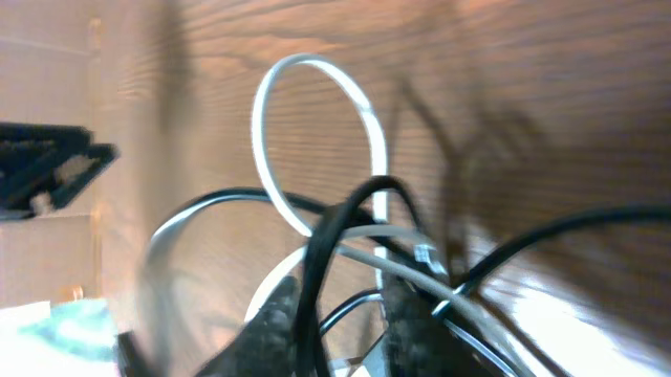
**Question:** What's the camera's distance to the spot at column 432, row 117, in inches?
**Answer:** 5.1 inches

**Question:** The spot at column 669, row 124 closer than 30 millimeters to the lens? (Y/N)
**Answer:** N

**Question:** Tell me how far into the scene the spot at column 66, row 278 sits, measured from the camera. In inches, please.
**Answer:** 32.9 inches

